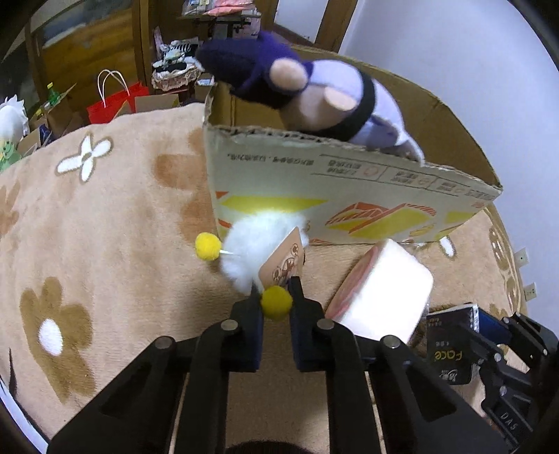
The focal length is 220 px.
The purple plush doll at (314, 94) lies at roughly 6.8 centimetres from the camera.
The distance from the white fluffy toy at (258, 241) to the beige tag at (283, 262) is 1.8 centimetres.
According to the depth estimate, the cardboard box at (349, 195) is 11.0 centimetres from the camera.
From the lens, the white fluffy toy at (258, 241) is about 11.8 centimetres away.
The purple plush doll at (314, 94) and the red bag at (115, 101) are 75.1 centimetres apart.
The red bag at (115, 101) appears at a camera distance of 45.6 centimetres.
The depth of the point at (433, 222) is 15.1 centimetres.
